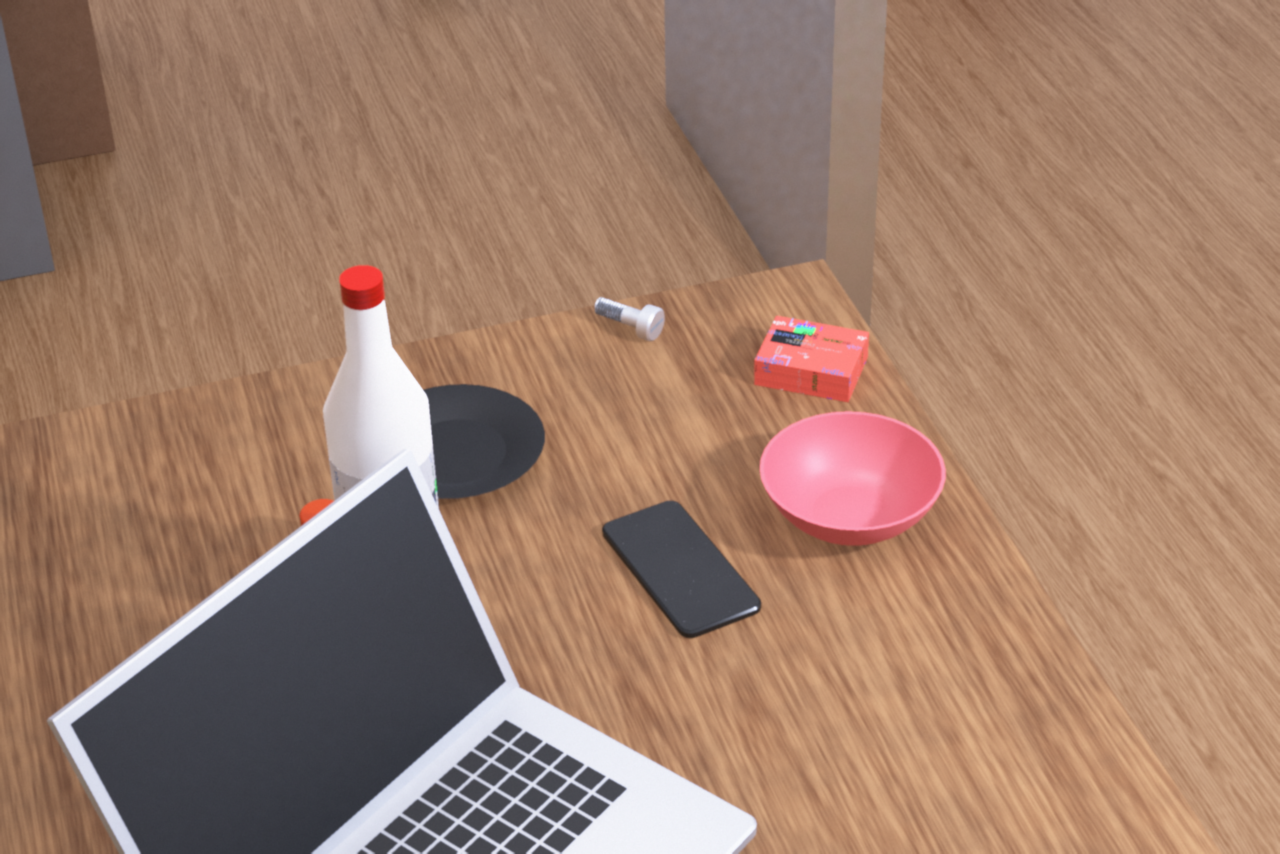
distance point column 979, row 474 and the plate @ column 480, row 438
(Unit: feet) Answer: A string stretched from point column 979, row 474 to the plate @ column 480, row 438 would measure 4.0 feet.
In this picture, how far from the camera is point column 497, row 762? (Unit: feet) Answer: In camera coordinates, point column 497, row 762 has a depth of 5.5 feet.
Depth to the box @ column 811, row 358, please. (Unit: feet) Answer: As far as I can tell, the box @ column 811, row 358 is 6.6 feet from the camera.
